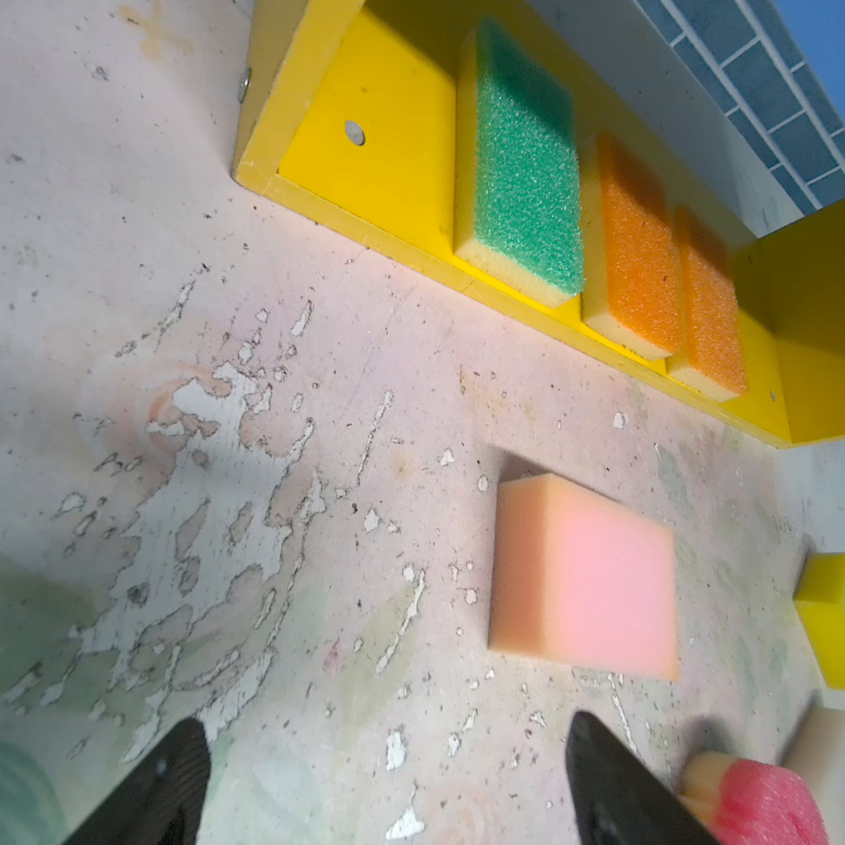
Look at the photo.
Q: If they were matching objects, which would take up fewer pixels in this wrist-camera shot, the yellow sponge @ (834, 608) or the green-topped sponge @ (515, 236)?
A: The yellow sponge
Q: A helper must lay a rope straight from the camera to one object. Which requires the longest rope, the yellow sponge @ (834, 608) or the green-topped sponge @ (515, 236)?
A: The yellow sponge
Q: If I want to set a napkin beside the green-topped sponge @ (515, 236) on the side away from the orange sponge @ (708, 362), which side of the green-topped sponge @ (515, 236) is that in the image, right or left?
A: Left
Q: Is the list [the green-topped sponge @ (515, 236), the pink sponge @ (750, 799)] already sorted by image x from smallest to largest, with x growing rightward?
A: Yes
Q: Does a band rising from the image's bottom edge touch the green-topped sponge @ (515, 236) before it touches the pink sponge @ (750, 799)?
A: No
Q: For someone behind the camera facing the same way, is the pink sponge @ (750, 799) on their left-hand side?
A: No
